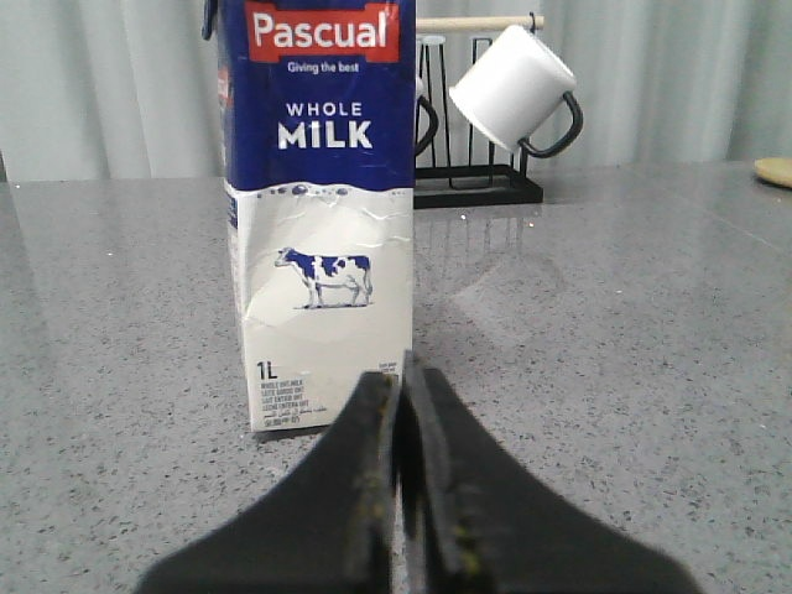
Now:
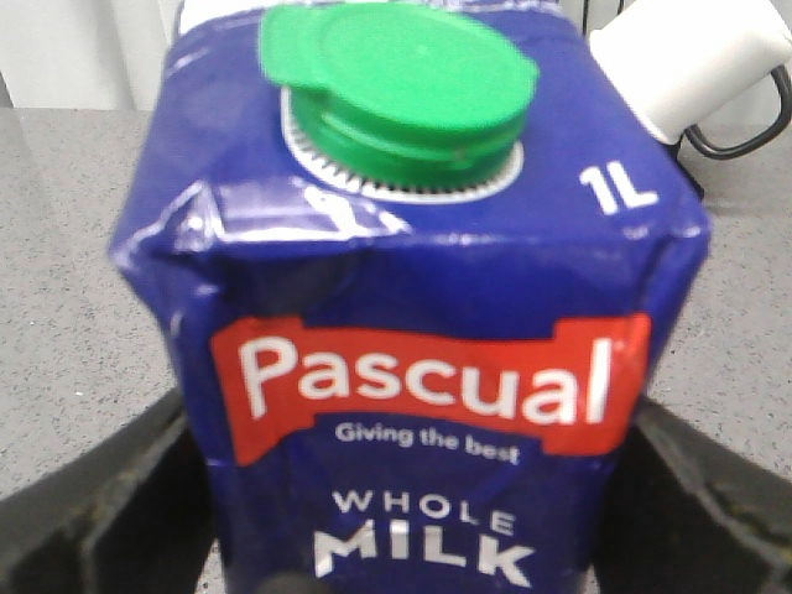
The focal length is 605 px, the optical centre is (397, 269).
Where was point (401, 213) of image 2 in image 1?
out of view
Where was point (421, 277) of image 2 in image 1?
out of view
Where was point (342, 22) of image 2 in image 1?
out of view
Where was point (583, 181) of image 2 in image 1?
out of view
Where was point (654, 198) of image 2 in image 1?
out of view
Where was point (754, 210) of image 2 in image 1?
[579, 200]
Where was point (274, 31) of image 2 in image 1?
out of view
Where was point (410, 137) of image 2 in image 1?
out of view
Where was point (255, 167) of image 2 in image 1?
out of view
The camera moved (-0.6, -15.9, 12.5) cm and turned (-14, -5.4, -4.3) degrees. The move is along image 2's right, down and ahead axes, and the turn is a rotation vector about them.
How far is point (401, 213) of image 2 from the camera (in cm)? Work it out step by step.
Same point in image 1: out of view, so can't triangulate
Estimated depth ~ 6.0 cm
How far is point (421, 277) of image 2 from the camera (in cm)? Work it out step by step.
Same point in image 1: out of view, so can't triangulate
Estimated depth ~ 6.0 cm
